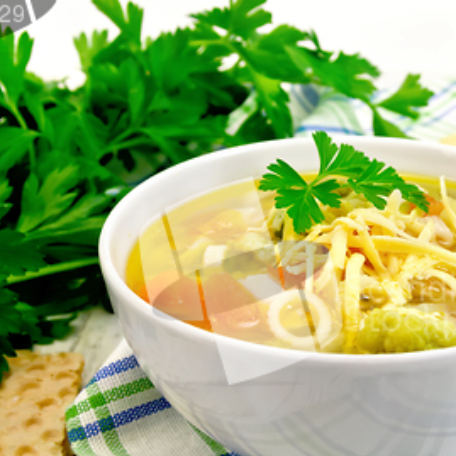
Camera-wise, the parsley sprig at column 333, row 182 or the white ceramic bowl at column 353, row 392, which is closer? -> the white ceramic bowl
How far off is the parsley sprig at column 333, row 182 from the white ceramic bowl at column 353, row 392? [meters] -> approximately 0.094 m
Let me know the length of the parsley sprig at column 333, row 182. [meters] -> approximately 0.051 m
